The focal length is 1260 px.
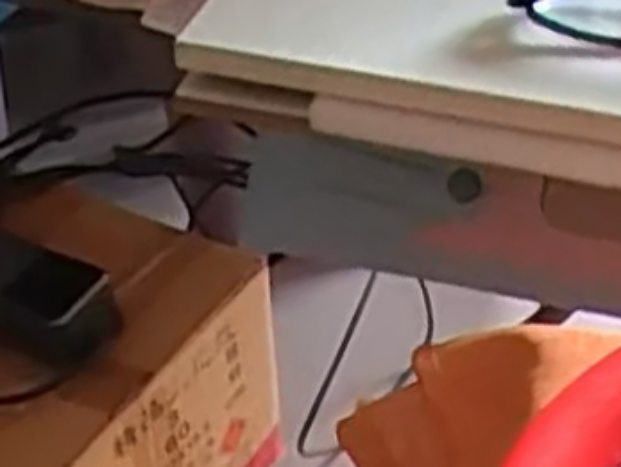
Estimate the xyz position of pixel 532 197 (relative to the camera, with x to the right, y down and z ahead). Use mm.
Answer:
(97, -16, 552)

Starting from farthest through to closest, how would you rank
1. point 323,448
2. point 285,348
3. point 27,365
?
point 285,348 > point 323,448 > point 27,365

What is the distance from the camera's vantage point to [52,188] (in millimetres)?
935

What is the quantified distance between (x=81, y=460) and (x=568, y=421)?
1.544ft

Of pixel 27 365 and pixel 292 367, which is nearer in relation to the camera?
pixel 27 365

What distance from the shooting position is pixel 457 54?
47.0cm

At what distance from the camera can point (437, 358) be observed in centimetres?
41.3

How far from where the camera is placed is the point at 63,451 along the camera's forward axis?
745mm

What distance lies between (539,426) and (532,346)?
6.1 cm

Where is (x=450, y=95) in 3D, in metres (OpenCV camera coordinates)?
(0.049, -0.048, 0.439)

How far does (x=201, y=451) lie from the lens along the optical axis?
0.86 meters

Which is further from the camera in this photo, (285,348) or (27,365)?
(285,348)

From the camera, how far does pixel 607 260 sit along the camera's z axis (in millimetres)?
570

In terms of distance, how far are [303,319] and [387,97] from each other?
722 mm

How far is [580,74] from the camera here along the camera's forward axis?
17.96 inches

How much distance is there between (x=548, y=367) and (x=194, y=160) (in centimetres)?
66.7

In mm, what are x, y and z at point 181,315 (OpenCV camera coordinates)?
(-84, 54, 829)

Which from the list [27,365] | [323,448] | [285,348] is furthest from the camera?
[285,348]

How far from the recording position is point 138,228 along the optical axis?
3.068 feet

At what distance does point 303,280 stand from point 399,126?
69.1 cm

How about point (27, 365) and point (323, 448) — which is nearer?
point (27, 365)

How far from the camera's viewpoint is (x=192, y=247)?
0.92m

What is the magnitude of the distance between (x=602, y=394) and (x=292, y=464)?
2.182 feet
